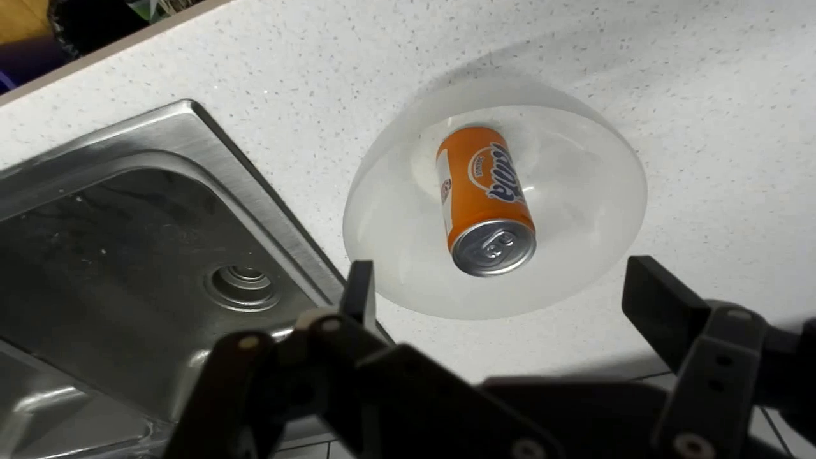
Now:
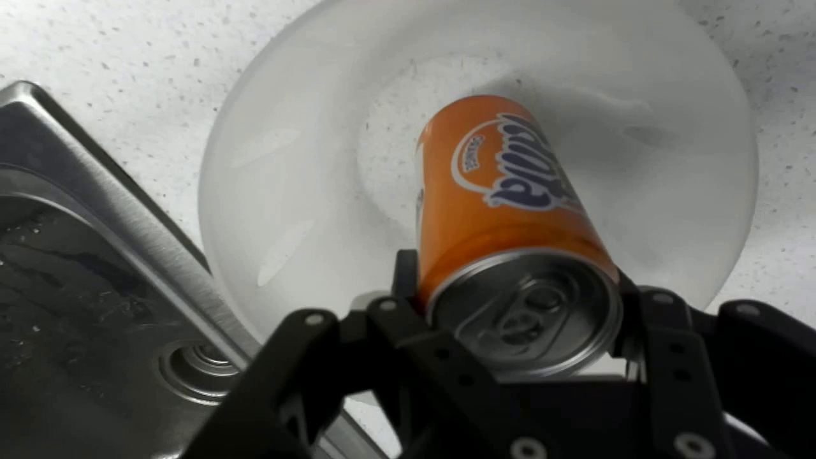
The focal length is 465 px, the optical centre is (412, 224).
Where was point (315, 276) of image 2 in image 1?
[381, 233]
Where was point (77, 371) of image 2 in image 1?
[135, 285]
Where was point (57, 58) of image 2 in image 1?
[215, 86]
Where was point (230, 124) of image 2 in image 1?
[373, 165]
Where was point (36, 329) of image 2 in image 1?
[103, 251]
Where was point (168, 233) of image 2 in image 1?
[269, 197]
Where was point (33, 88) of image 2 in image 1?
[193, 103]
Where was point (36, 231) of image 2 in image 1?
[114, 176]
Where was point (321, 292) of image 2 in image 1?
[385, 243]
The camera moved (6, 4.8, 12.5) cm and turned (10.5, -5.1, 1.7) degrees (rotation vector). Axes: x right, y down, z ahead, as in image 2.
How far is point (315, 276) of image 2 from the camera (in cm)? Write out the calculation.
In image 1: (381, 233)
Lens distortion: small
Corrected for the turn = (381, 233) rotated by (-10.5, 5.1, -1.7) degrees = (424, 320)
Parallax in x = 424 - 315 = 109 px
Pixels from centre = 424 - 412 = 12 px
Depth = (focal length · move right - pixels from centre · move ahead) / parallax = (465 · 6 - 12 · 12.5) / 109 = (2790 - 150) / 109 = 2640 / 109 = 24.2 cm
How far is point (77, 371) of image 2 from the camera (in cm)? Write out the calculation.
In image 1: (135, 285)
Lens distortion: small
Corrected for the turn = (135, 285) rotated by (-10.5, 5.1, -1.7) degrees = (181, 377)
Parallax in x = 181 - 77 = 104 px
Pixels from centre = 181 - 412 = -231 px
Depth = (focal length · move right - pixels from centre · move ahead) / parallax = (465 · 6 - (-231) · 12.5) / 104 = (2790 - (-2887.5)) / 104 = 5677.5 / 104 = 54.6 cm
